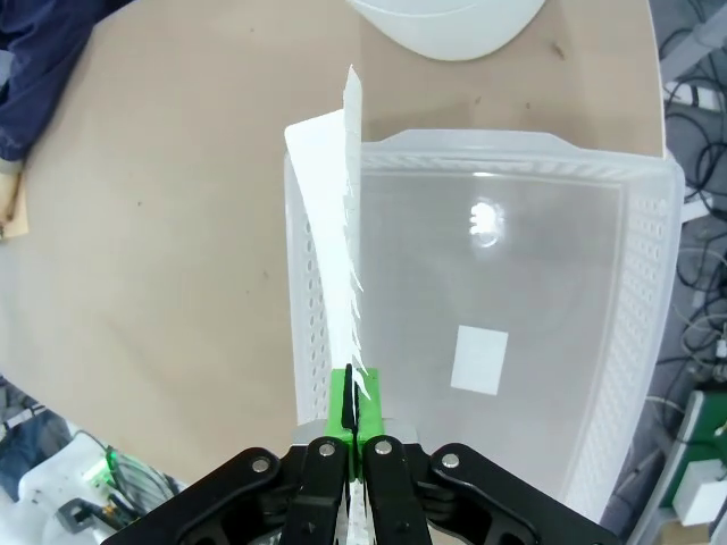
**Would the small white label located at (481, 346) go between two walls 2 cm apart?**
No

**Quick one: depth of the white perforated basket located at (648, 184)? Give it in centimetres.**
It's about 18.6 cm away.

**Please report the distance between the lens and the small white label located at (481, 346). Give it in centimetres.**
28.3 cm.

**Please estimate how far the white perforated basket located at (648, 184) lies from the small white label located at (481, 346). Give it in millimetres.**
~158 mm

